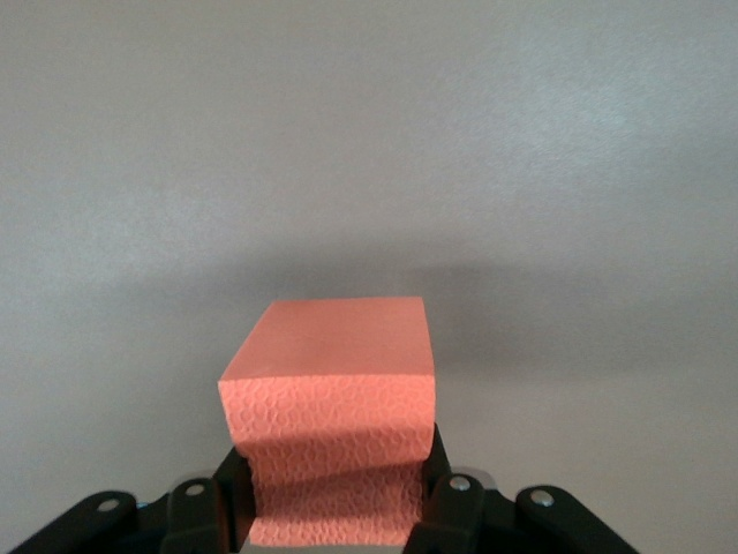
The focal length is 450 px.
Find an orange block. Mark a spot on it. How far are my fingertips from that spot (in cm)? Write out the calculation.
Where the fingertips would meet: at (342, 441), depth: about 16.4 cm
Orange block: at (326, 387), depth: about 11.7 cm
Forward = object depth - fingertip depth = 11.7 - 16.4 = -4.7 cm
Right of the fingertips: about -0.1 cm
Down from the fingertips: about -3.1 cm
Total distance = sqrt(forward^2 + right^2 + down^2) = sqrt((-4.7)^2 + (-0.1)^2 + (-3.1)^2) = 5.6 cm
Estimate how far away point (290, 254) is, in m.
0.26
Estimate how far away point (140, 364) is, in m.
0.28
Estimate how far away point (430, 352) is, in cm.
13.1
